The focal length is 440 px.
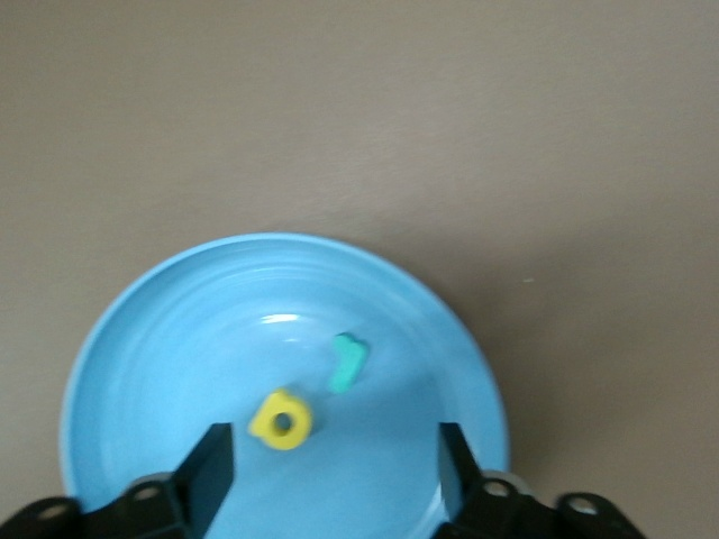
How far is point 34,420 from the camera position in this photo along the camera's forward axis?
222 mm

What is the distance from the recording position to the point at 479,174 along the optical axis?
0.198 m

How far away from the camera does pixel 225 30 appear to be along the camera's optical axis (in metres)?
0.201

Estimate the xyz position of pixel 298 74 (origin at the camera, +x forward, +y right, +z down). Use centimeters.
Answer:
(20.0, -3.0, -9.2)

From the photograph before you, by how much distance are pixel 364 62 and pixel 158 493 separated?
0.602 feet

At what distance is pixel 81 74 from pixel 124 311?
0.385ft

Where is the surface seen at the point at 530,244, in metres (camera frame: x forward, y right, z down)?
(0.198, 0.077, -0.014)

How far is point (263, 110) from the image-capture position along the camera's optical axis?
0.202m

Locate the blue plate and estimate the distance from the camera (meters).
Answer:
(170, 336), 0.206 meters

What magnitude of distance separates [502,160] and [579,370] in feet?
0.339

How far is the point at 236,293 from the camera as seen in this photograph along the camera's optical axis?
7.96 inches

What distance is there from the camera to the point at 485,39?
0.193 m

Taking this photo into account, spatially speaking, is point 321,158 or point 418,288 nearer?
point 418,288

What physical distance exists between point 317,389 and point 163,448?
0.083 meters

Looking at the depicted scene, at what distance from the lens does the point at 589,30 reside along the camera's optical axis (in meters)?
0.190

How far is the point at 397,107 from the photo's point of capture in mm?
198

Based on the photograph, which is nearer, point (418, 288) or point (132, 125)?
point (418, 288)
